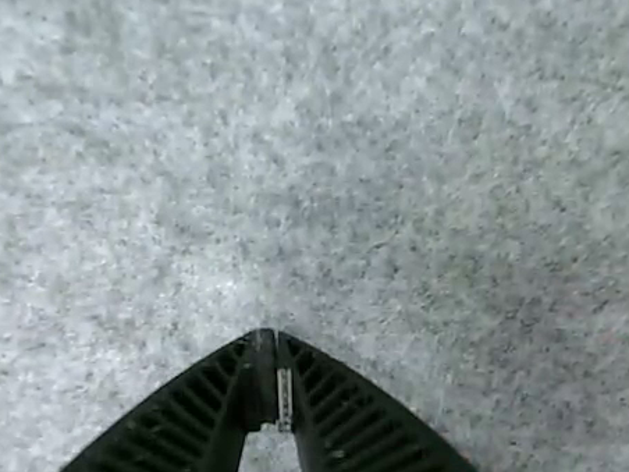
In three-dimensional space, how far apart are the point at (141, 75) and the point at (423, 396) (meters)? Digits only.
0.083

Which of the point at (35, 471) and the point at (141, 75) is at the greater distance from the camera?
point at (35, 471)

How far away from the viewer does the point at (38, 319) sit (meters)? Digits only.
0.123

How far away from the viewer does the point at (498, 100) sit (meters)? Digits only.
0.114

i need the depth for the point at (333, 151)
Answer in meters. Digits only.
0.115

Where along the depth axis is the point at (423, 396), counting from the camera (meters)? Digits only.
0.132

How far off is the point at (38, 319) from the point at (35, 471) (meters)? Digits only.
0.035

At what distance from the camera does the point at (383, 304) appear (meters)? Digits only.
0.125

